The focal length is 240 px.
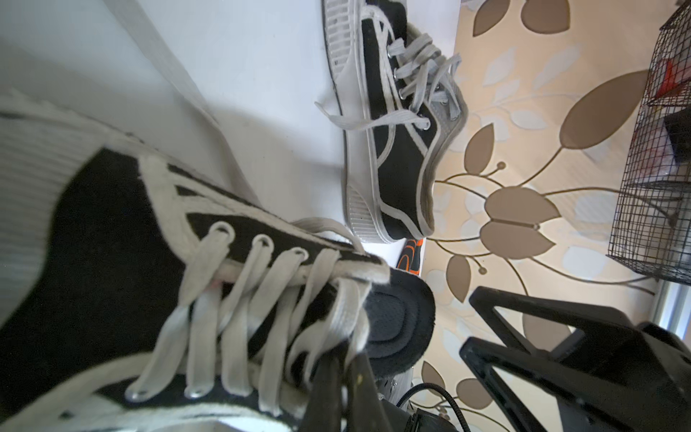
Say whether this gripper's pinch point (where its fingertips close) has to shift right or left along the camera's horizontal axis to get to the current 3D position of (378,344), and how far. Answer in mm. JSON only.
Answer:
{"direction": "right", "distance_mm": 25}

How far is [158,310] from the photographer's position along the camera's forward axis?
3.22 inches

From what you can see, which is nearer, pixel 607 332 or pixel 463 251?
pixel 607 332

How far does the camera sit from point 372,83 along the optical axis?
17.7cm

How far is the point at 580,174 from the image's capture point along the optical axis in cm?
46.7

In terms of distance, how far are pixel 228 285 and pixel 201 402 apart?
3.4cm

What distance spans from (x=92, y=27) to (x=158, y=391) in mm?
110

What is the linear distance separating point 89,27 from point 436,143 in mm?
200

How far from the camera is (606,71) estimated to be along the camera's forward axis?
0.440 meters

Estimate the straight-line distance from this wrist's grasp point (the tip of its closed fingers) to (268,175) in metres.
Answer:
0.109

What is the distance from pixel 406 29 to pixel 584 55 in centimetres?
49.0

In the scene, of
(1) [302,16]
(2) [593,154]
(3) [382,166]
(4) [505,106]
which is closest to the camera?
(1) [302,16]

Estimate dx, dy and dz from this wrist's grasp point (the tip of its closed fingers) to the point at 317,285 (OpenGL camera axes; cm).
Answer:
(-1.1, 2.4, -0.1)

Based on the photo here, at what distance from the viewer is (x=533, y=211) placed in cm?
50.9

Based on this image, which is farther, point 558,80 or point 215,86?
point 558,80

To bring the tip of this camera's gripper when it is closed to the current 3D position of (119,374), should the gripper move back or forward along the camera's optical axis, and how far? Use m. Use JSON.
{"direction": "back", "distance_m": 0.021}

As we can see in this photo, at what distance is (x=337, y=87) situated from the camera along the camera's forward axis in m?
0.195

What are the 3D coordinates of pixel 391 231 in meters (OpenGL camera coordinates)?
(0.044, -0.014, -0.225)

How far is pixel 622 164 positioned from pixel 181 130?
66.7cm

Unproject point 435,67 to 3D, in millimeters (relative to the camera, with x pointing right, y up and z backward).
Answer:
(74, 113, -196)

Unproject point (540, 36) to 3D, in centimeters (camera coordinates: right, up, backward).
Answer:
(39.6, 34.1, -48.6)

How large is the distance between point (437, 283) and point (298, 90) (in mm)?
588

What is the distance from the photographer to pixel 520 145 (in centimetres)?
51.4

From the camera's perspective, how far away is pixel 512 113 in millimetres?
518

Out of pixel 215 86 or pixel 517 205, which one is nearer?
pixel 215 86

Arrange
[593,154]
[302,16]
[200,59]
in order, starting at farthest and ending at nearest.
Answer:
1. [593,154]
2. [302,16]
3. [200,59]

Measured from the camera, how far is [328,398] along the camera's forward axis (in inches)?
2.58
